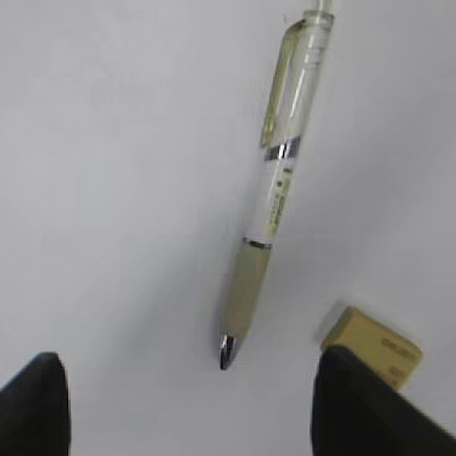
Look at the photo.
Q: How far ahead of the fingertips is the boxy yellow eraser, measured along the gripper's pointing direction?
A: 9 centimeters
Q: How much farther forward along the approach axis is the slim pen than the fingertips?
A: 10 centimeters
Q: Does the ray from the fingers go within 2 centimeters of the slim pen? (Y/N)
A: N
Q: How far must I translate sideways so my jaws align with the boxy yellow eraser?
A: right: 7 centimeters
